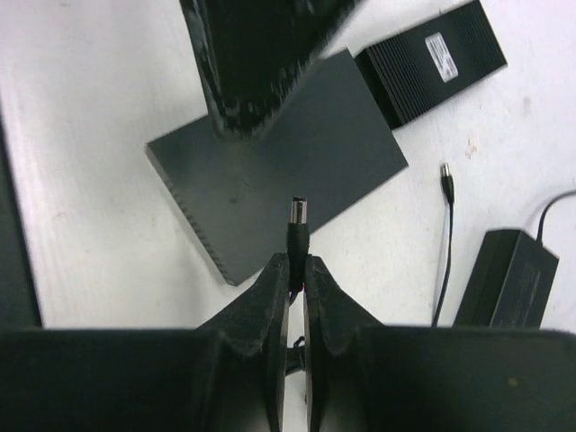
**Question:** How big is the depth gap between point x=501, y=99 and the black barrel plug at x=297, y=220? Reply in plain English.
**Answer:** The extra depth of point x=501, y=99 over the black barrel plug at x=297, y=220 is 0.230 m.

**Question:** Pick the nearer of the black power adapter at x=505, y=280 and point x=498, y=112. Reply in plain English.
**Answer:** Out of the black power adapter at x=505, y=280 and point x=498, y=112, closest to the camera is the black power adapter at x=505, y=280.

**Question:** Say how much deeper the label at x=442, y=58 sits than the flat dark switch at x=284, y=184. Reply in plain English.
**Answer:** The depth offset of the label at x=442, y=58 relative to the flat dark switch at x=284, y=184 is 0.060 m.

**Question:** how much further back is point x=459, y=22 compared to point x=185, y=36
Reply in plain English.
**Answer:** In this image, point x=459, y=22 is behind point x=185, y=36 by roughly 0.061 m.

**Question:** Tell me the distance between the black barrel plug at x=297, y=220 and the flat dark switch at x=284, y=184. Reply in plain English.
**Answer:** Taking depth into account, the black barrel plug at x=297, y=220 and the flat dark switch at x=284, y=184 are 0.114 m apart.

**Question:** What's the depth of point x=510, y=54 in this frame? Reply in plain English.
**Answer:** In camera coordinates, point x=510, y=54 has a depth of 0.383 m.

